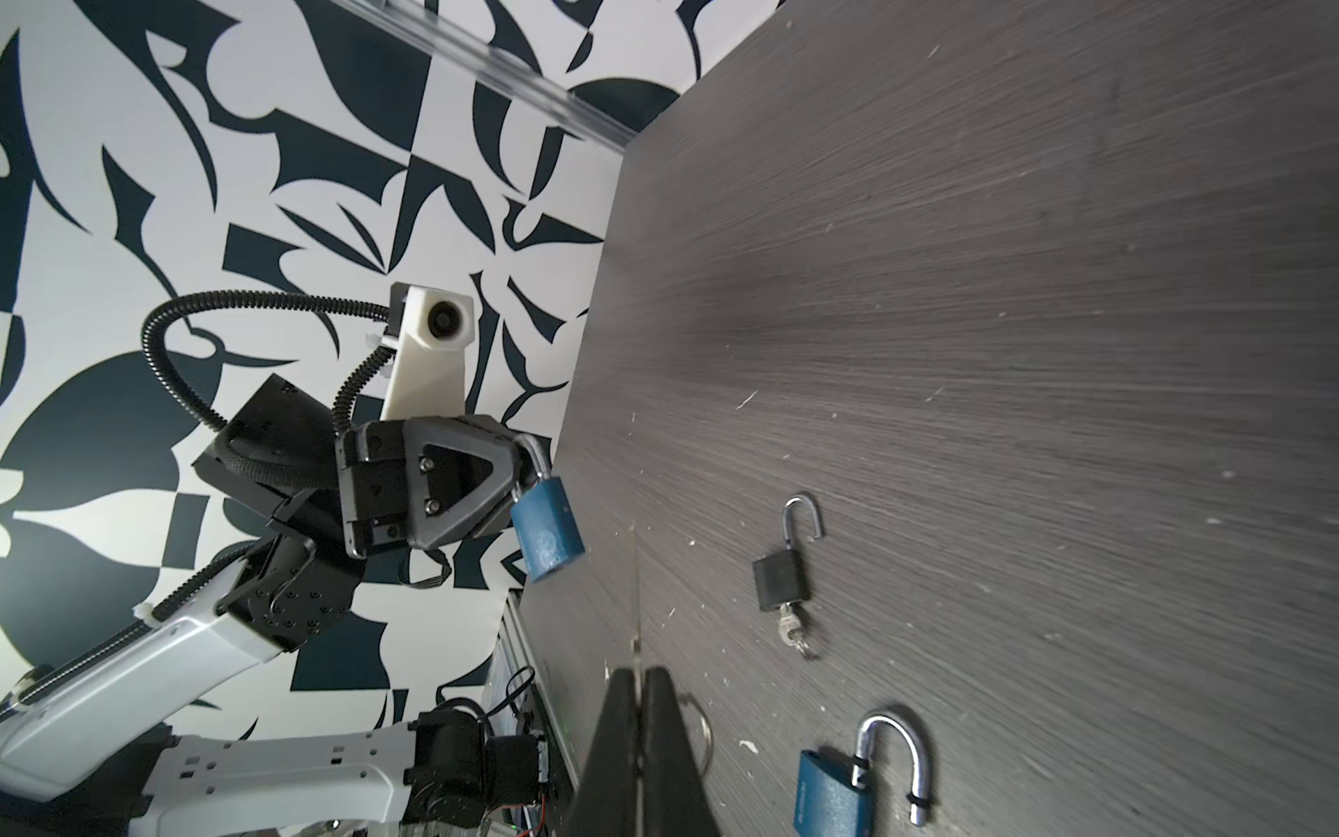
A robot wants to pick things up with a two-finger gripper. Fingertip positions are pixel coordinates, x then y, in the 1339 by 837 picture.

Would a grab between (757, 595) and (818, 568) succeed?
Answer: Yes

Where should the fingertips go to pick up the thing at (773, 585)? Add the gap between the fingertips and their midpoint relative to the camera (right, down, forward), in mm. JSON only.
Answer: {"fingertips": [[748, 576], [829, 586]], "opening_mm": 66, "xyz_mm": [89, 90, 286]}

